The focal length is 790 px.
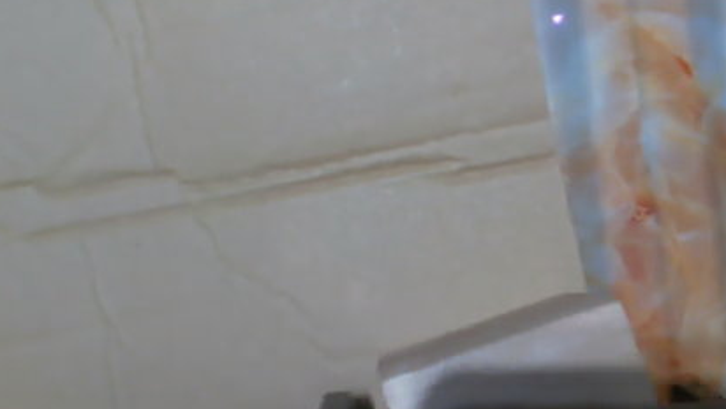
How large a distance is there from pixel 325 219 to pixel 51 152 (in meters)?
0.088

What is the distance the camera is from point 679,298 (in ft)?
0.821

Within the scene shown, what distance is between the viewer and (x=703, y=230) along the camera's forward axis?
252 millimetres

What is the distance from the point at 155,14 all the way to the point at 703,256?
0.623ft

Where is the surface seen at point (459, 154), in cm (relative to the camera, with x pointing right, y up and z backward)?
(3.0, 1.6, -24.9)

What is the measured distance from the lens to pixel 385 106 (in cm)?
25.1

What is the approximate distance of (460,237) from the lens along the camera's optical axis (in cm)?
24.7

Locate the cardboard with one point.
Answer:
(150,208)

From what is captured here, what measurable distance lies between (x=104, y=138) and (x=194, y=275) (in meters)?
0.052

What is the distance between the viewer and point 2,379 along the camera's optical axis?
24.7 centimetres

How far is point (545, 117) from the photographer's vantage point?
0.819 feet

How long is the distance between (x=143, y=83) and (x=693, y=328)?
0.189m

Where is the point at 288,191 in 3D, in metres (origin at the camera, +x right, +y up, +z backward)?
(-0.023, 0.004, -0.249)

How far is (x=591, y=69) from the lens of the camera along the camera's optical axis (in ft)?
0.844

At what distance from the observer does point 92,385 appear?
246mm
